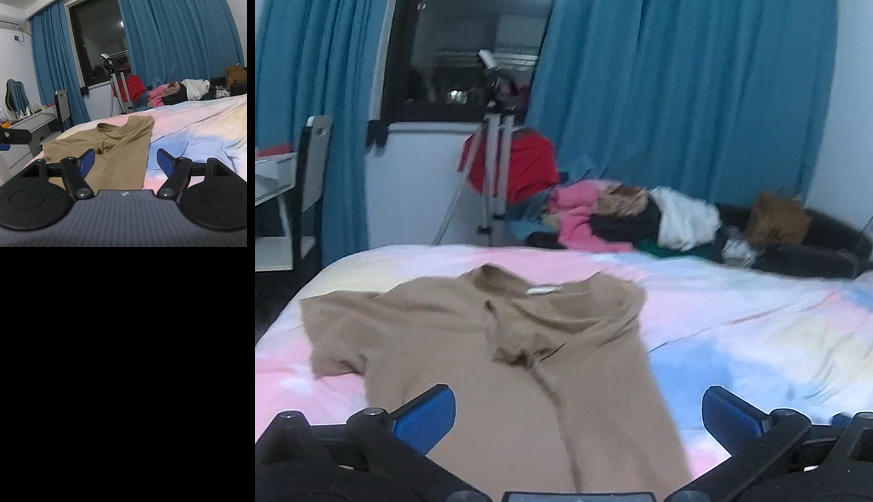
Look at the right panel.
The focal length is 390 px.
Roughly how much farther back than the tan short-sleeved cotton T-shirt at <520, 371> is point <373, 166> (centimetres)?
Roughly 120 centimetres.

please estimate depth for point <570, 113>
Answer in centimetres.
161 centimetres from the camera.

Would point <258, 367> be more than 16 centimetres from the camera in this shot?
yes

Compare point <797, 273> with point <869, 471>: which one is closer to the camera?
It's point <869, 471>.

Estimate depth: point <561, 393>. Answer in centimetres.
42 centimetres from the camera.

